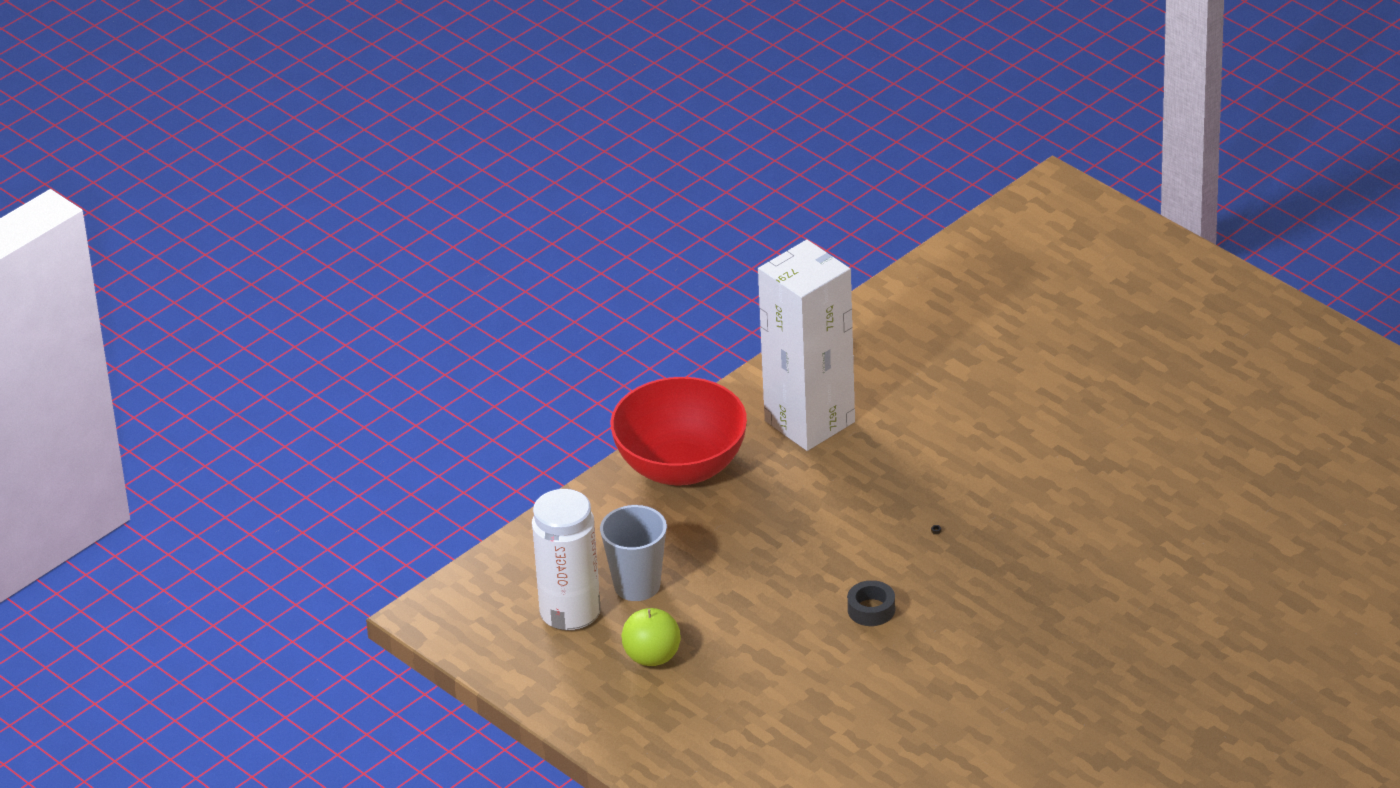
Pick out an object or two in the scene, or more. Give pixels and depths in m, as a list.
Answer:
- box (807,344): 5.205 m

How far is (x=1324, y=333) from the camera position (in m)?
5.409

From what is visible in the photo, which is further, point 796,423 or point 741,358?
point 741,358

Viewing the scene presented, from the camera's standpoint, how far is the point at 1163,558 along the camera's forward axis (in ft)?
16.874

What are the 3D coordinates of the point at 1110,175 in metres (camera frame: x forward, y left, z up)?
(7.158, -0.591, 0.315)

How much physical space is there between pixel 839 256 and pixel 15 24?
4.558 ft

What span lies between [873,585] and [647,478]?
12.15 inches

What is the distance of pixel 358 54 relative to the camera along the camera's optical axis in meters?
7.459

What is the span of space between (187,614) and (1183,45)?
155.3 cm

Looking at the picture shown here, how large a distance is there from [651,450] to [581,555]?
0.296 metres

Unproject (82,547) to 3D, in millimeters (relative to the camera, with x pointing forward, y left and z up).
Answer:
(6623, 823, -205)

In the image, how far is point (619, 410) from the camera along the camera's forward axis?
527.7 centimetres

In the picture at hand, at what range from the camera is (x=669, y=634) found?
5.021m

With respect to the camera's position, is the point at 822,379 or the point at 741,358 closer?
the point at 822,379

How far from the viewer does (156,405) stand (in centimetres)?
685.3

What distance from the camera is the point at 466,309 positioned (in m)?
6.985

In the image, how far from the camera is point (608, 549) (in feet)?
16.686
